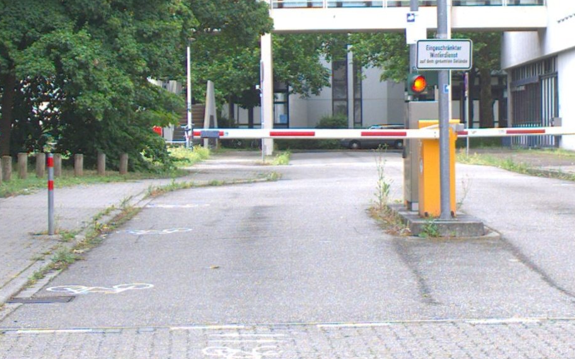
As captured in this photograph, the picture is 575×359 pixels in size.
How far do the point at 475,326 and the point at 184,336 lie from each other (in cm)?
200

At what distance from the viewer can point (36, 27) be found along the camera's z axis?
42.5 meters

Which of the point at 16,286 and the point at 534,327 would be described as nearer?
the point at 534,327

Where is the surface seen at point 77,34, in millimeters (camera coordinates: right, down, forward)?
(-4075, -2793, 41698)

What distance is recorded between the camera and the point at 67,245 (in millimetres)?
22129

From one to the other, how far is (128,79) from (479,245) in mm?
22063

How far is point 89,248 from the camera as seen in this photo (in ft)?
73.2

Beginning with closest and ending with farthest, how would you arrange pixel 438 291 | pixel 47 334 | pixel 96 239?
pixel 47 334 → pixel 438 291 → pixel 96 239

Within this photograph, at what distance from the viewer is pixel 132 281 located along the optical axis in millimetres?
18582

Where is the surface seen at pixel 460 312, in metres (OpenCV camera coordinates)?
(1.24, 0.95, 15.52)

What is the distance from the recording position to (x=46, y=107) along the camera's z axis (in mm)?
46475

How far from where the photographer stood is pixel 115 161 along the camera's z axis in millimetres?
42959

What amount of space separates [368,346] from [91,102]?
32.3 meters

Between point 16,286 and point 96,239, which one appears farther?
point 96,239

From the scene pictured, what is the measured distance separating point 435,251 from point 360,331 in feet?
20.8

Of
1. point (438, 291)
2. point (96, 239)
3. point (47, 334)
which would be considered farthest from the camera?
point (96, 239)

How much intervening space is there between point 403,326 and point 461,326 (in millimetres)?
390

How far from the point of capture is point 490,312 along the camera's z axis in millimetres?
15440

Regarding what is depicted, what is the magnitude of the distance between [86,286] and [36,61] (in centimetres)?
2426

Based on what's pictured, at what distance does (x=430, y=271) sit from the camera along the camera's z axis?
741 inches

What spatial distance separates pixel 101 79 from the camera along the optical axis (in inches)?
1660

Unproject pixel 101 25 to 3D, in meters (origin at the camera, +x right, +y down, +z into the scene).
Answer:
(-3.79, -3.12, 43.93)

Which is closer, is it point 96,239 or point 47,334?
point 47,334
